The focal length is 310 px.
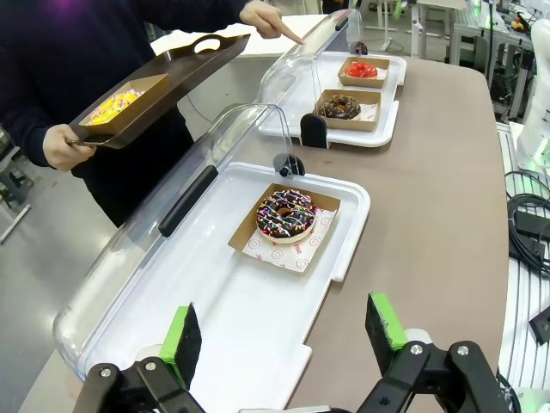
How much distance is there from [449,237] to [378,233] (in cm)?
11.8

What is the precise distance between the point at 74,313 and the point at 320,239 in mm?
343

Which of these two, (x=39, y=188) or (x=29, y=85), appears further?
(x=39, y=188)

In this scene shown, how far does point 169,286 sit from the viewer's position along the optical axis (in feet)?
1.535

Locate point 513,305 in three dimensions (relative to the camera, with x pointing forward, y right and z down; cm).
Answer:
(46.4, 47.3, 18.6)

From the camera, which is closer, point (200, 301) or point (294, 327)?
point (294, 327)

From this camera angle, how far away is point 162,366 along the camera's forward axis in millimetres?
86

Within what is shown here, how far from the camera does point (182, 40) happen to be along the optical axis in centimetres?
144.4

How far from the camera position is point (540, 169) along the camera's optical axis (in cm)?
63.1

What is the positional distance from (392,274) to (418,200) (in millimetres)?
154

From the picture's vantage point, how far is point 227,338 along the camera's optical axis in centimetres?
39.4

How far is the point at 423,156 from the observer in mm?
562

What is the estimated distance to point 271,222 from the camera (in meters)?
0.472

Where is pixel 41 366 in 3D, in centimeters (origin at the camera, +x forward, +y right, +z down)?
(128.3, -136.0, 91.3)

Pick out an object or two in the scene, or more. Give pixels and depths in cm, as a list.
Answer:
- sprinkled donut (286,214): 47.6 cm

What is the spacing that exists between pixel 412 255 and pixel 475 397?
1.308 feet

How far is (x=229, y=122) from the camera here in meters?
0.411

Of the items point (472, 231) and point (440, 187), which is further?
point (440, 187)
